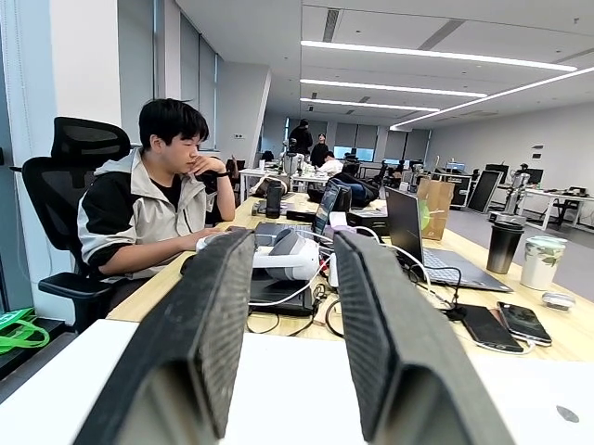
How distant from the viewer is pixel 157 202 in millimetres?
979

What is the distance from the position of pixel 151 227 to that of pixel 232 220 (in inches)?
16.47

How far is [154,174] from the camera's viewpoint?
38.15 inches

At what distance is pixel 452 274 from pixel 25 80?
184.1 cm

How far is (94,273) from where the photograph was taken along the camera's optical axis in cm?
91.6

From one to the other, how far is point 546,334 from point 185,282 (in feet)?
2.531

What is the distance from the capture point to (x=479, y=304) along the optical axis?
0.712m

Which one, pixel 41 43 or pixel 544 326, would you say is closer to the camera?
pixel 544 326

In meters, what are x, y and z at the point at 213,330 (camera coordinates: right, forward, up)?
(-0.018, 0.062, -0.022)

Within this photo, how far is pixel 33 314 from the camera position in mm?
1556

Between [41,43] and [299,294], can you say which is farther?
[41,43]

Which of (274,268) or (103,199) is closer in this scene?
(274,268)

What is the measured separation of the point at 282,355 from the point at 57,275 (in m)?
0.903

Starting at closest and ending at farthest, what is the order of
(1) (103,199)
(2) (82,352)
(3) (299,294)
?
1. (2) (82,352)
2. (3) (299,294)
3. (1) (103,199)

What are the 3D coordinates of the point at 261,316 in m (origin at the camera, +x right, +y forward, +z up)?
(-0.070, 0.577, -0.179)

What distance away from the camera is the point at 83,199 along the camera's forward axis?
87.4 cm

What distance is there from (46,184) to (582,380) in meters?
1.483

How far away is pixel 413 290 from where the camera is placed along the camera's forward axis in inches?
2.63

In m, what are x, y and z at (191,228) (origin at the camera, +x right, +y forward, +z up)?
(-0.415, 1.128, 0.005)

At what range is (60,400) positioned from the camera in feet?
1.122

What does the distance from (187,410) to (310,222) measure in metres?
1.423

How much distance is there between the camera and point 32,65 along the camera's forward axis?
1160 mm

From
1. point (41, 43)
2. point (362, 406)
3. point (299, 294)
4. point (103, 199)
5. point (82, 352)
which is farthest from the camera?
point (41, 43)
